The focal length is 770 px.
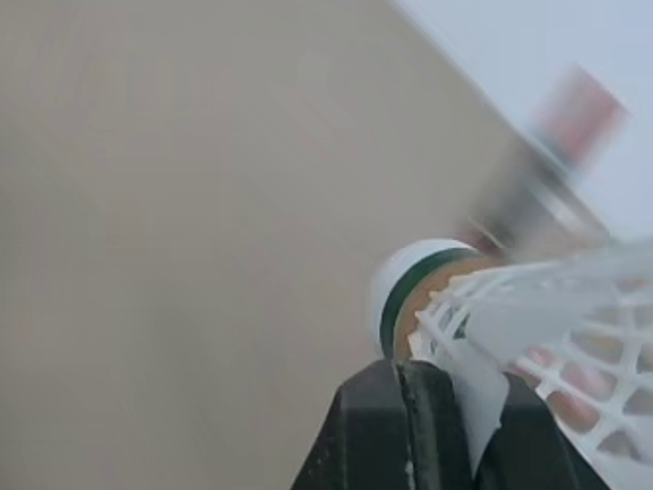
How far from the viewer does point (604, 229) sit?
55.9cm

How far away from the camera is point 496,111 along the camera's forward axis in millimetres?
644

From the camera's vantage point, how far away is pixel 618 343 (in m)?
0.12

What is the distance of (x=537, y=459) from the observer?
0.07 m

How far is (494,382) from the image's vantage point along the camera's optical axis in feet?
0.25

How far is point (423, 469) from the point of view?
0.218 ft

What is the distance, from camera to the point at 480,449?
6.9 centimetres

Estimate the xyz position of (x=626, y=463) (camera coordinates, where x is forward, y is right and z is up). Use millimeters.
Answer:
(123, 50, -36)

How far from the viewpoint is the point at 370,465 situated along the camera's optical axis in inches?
2.60

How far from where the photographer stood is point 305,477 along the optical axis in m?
0.07
